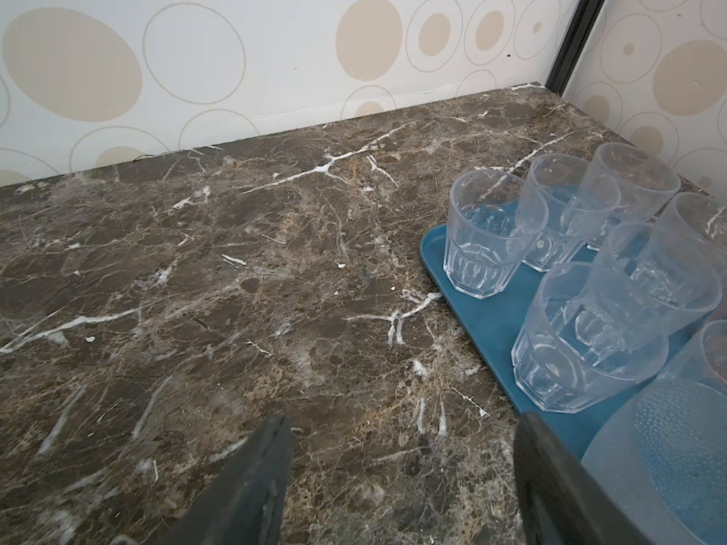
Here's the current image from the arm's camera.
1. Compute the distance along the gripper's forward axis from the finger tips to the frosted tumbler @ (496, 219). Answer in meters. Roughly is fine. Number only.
0.26
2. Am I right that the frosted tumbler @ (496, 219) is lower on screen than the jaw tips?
no
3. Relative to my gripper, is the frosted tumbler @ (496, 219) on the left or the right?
right
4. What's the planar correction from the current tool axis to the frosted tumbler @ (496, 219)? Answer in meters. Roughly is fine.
right 0.10 / down 0.06
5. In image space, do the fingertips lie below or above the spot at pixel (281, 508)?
above
